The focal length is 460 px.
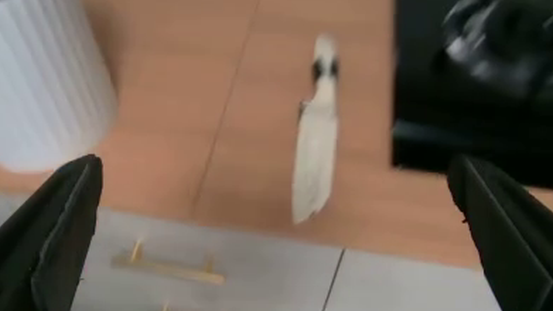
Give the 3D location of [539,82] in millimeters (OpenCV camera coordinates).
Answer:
(307, -84, 563)

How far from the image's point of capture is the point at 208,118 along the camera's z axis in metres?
0.530

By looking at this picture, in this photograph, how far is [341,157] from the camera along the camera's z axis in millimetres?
500

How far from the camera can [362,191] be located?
47.6 centimetres

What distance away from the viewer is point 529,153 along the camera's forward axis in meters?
0.506

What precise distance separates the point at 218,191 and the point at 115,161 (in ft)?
0.393

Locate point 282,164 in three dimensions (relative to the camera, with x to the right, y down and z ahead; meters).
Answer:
(0.006, 0.010, 0.493)

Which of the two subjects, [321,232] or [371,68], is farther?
[371,68]

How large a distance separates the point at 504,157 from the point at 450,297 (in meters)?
0.163

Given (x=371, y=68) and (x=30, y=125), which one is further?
(x=371, y=68)

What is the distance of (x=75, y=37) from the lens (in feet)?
1.376

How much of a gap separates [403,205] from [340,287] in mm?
146

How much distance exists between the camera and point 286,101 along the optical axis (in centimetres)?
54.6

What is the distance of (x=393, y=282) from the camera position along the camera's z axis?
0.510 m

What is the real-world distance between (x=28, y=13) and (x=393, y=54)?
414 millimetres

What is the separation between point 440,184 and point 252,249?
20.6 cm

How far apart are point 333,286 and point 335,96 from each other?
22.4 centimetres

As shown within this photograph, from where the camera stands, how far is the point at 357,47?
603mm

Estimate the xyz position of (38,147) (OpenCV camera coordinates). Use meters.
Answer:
(-0.234, -0.008, 0.441)

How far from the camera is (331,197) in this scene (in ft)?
1.545

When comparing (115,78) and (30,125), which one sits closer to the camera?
(30,125)
